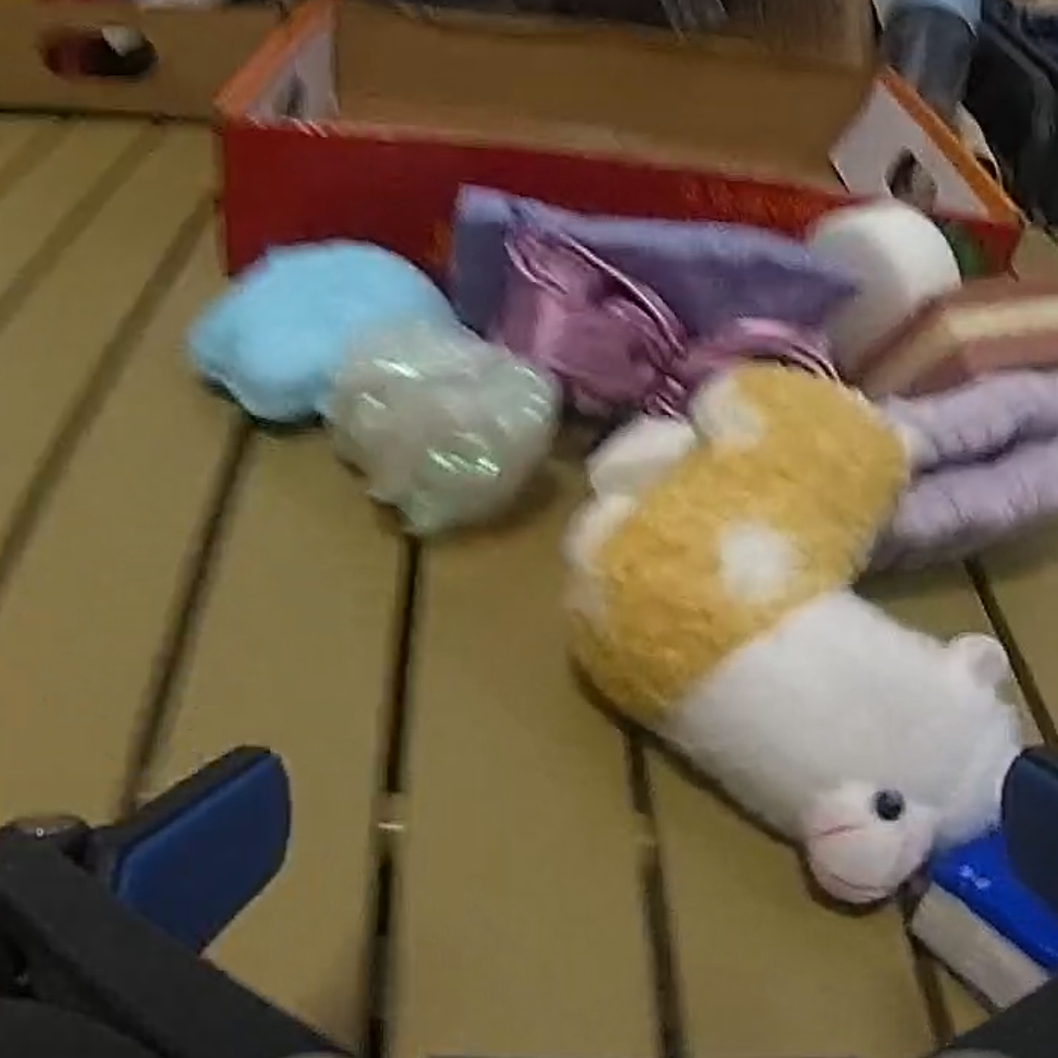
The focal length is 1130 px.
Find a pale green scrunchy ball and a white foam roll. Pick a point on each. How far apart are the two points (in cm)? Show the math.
Pale green scrunchy ball: at (438, 415), depth ≈ 29.2 cm
White foam roll: at (888, 248), depth ≈ 37.9 cm
Offset across the image ≈ 15.1 cm
Depth offset = 37.9 − 29.2 = 8.7 cm
Total distance = √(offset across the image² + depth offset²) = √(15.1² + 8.7²) = 17.4 cm
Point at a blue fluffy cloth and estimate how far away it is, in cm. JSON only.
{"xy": [308, 328], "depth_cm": 33.8}
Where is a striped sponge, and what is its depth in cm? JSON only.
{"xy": [1004, 335], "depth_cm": 34.4}
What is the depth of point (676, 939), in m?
0.22
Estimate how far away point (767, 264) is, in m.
0.36
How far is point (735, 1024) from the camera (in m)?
0.21
